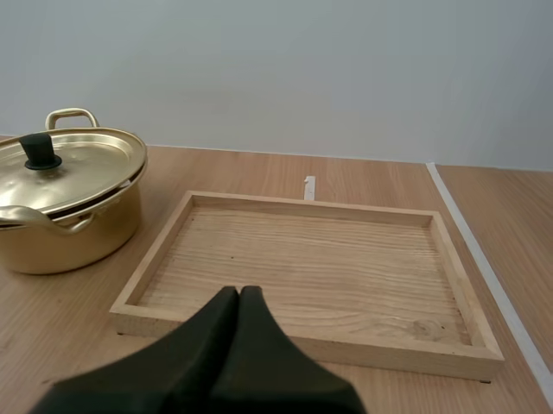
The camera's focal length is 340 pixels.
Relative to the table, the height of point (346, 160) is zero inches.
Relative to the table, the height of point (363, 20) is seven inches.
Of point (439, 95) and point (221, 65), point (221, 65) is higher.
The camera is nine inches above the table.
